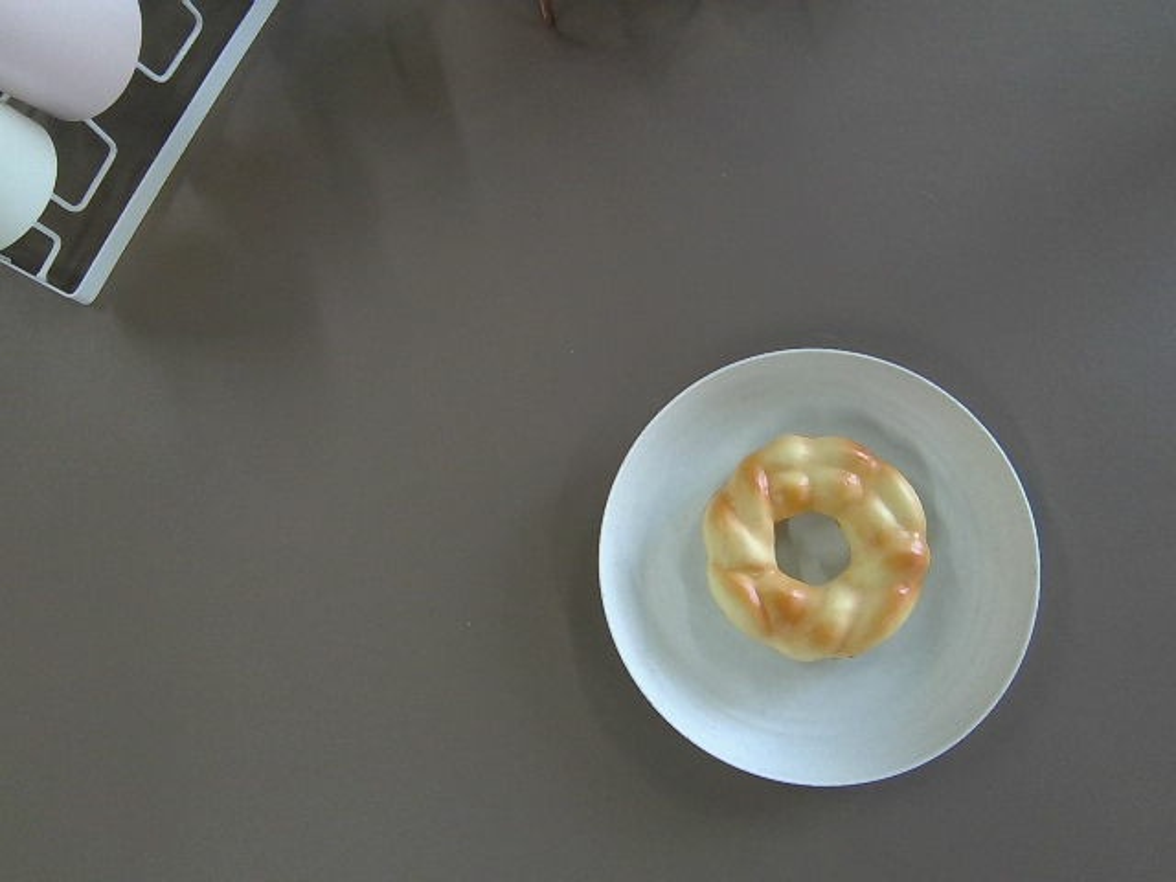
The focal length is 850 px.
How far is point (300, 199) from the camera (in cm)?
47.1
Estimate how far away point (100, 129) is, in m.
0.461
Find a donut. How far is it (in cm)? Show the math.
Location: (827, 476)
Opposite edges: (723, 485), (911, 610)
Size in pixels = sqrt((911 - 723)**2 + (610 - 485)**2) = 226 px
True size ~ 10.1 cm
Depth = focal length * true size / size in pixels = 850 * 10.1 / 226 = 38.0 cm
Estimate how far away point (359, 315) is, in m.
0.458
